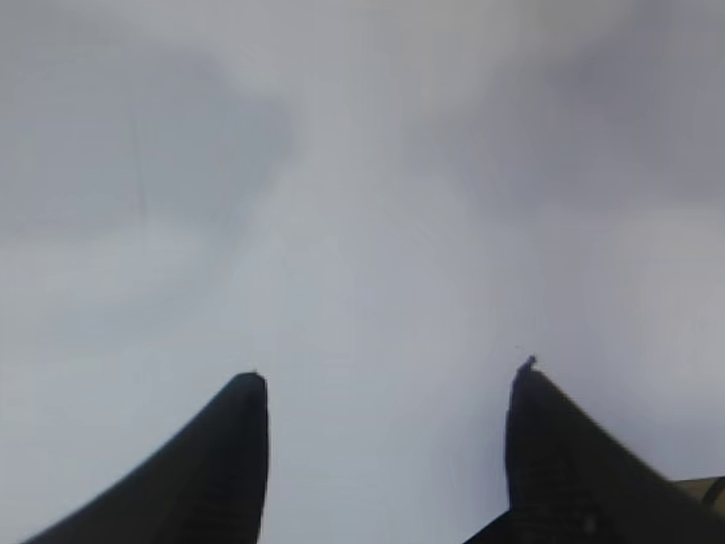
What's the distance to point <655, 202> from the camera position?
0.278 m
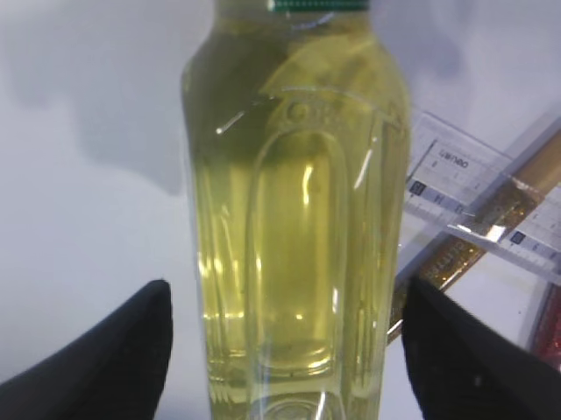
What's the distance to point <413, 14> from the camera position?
0.150 m
